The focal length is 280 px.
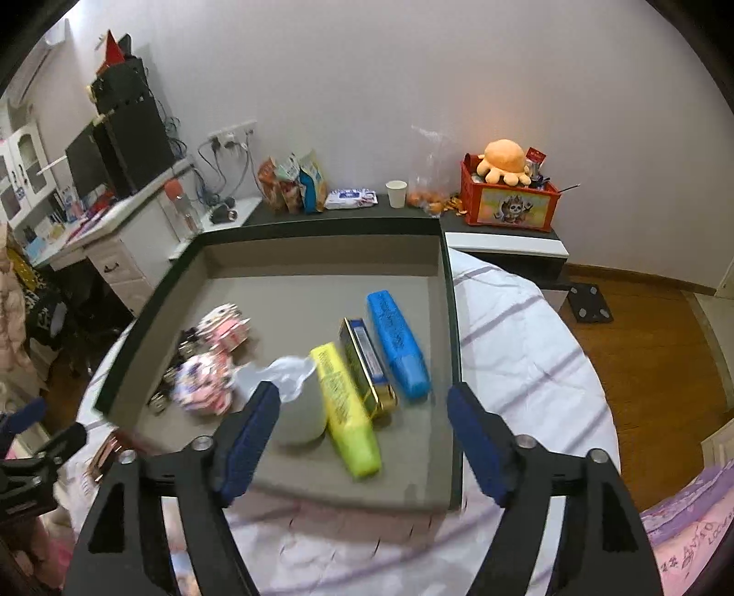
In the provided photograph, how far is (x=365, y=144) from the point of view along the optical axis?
91.9cm

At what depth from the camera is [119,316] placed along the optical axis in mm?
1369

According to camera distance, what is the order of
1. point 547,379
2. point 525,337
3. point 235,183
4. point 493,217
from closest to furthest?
point 547,379 → point 525,337 → point 493,217 → point 235,183

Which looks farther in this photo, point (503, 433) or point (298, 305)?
point (298, 305)

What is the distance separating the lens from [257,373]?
0.569ft

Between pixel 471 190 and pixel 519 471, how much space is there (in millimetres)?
923

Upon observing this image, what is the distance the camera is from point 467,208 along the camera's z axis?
0.897 metres

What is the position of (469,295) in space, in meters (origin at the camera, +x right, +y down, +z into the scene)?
(0.103, -0.018, 0.256)

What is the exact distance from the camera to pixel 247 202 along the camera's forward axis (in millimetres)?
1108

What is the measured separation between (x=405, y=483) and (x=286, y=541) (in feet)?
0.297

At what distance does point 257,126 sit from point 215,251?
3.003 ft

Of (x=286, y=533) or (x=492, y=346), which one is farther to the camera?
(x=492, y=346)

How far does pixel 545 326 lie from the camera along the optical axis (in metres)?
0.221

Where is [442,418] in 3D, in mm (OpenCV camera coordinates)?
(56, 73, 183)

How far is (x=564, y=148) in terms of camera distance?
2.468ft

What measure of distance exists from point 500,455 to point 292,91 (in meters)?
1.143

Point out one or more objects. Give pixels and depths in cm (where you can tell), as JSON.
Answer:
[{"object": "white cup", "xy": [294, 404], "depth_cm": 15.5}, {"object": "gold-rimmed blue tin", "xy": [367, 362], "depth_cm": 20.0}, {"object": "grey tray", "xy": [445, 321]}, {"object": "block figures", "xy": [207, 381], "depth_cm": 19.6}, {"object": "blue case", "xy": [398, 351], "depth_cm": 20.7}, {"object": "yellow highlighter", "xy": [344, 408], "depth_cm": 18.2}]

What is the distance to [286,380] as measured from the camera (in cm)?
16.5
